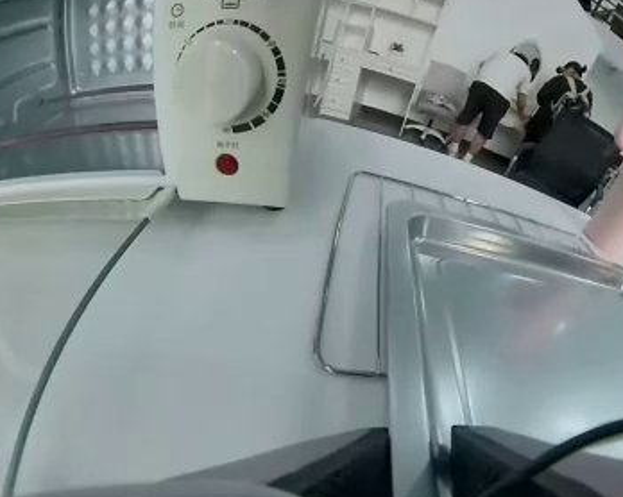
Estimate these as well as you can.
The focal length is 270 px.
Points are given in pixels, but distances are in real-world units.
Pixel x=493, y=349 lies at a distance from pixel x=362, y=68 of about 3.29 m.
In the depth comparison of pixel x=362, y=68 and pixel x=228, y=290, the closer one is pixel x=228, y=290.
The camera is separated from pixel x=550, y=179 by 1.24 m.
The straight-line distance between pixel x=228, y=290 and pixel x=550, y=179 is 1.92 m.
